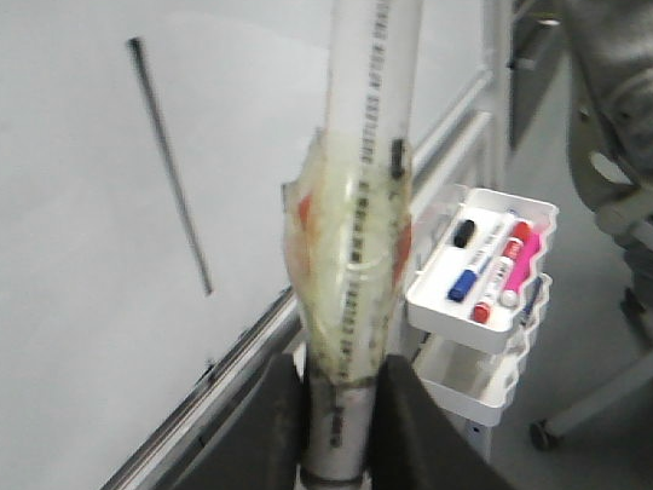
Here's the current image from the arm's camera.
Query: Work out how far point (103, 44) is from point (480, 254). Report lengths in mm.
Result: 434 mm
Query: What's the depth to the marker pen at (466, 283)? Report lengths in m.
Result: 0.514 m
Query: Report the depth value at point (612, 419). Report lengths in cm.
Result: 120.3 cm
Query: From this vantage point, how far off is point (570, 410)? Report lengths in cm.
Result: 115.6 cm
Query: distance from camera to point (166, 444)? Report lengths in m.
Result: 0.225 m
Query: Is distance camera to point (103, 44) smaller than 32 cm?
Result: yes
